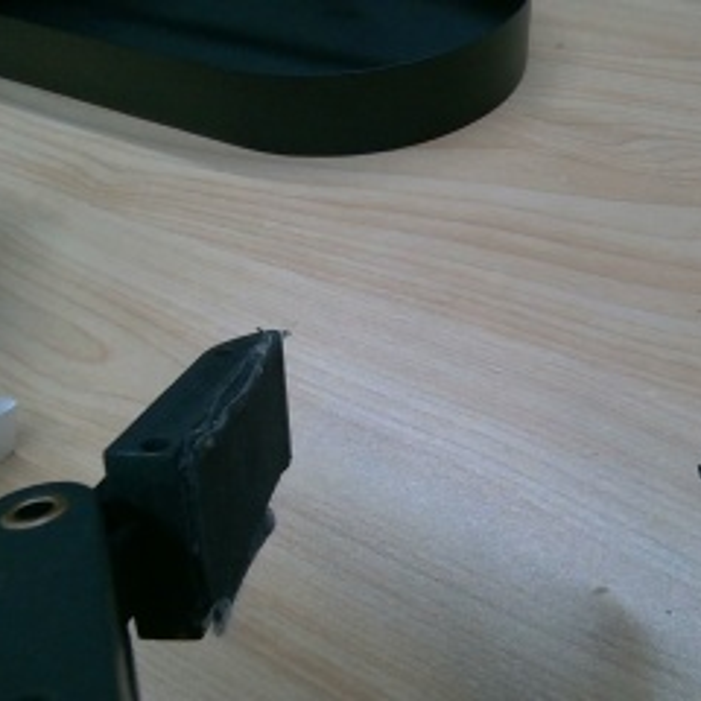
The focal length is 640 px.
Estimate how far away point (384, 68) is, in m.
0.20
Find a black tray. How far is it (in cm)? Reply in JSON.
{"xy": [284, 77], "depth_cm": 20.0}
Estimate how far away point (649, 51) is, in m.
0.27
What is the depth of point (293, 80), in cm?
20.1
